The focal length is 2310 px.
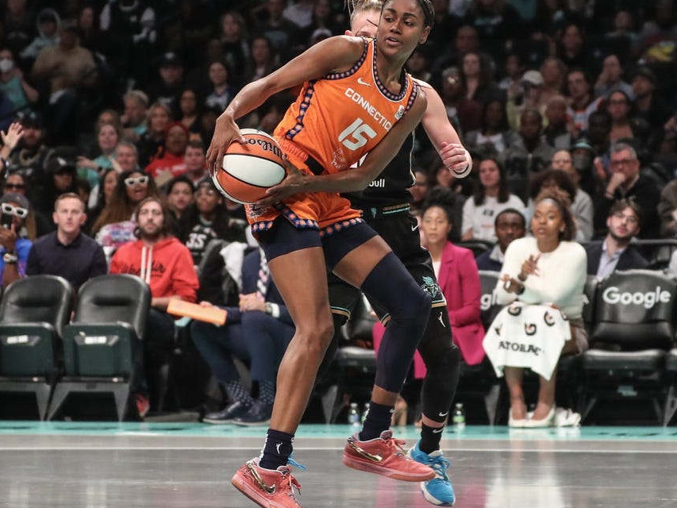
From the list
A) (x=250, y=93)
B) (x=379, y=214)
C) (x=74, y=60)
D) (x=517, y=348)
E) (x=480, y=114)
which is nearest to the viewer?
(x=250, y=93)

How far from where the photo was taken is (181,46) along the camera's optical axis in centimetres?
2717

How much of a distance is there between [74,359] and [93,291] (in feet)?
2.01

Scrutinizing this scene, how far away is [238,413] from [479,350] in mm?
1836

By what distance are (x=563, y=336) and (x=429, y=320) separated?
643 centimetres

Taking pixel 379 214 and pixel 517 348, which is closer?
pixel 379 214

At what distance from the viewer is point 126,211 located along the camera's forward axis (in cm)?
1922

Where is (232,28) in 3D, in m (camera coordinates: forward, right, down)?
(25.98, -1.20, -2.53)

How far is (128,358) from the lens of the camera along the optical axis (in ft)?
55.5

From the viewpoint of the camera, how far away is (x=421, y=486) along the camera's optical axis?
351 inches

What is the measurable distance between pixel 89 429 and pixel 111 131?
23.0 feet

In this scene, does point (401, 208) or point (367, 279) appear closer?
point (367, 279)

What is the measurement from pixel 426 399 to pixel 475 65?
1365 centimetres

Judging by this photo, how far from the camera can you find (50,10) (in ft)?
91.0

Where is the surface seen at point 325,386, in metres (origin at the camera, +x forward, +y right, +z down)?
(17.00, -0.09, 0.97)

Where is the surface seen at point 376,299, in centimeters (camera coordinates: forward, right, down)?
(835, 14, 17)

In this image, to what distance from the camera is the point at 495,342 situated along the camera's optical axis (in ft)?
52.1

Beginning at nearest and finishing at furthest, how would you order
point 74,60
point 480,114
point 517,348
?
point 517,348 < point 480,114 < point 74,60

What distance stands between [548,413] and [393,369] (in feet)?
23.4

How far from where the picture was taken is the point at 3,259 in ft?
61.6

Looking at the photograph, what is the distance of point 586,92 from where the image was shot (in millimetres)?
22154

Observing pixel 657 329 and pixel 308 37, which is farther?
pixel 308 37

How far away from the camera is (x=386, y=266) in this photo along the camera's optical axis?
26.9ft
